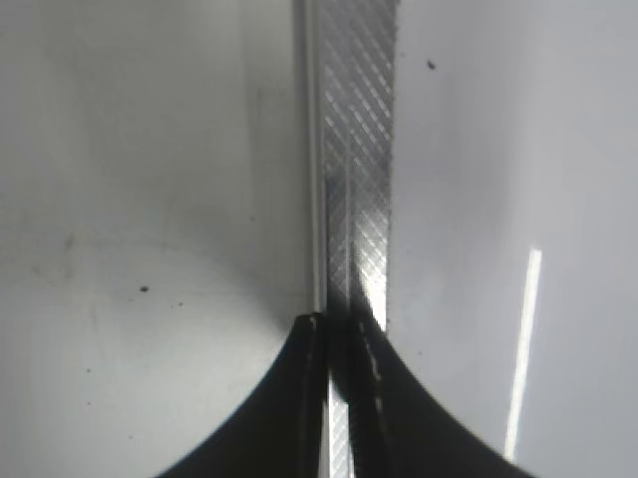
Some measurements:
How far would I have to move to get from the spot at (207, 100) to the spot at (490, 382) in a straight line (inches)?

about 4.4in

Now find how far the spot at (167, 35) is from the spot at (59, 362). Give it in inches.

about 3.1in

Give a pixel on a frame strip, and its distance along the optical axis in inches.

(358, 149), 4.3in

